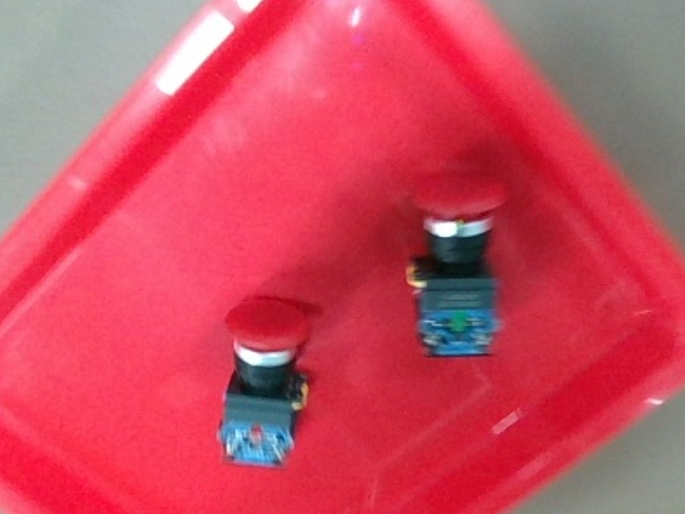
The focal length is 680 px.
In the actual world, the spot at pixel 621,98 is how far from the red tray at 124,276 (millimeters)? Best guess: 239 millimeters.
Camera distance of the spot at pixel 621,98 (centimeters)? The camera is 29.0 centimeters from the spot at pixel 621,98.
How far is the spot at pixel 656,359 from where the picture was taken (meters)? Looks like 0.319 meters.
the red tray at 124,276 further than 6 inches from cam yes
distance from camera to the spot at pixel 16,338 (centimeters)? Looks like 33.7 centimeters.
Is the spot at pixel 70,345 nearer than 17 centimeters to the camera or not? no
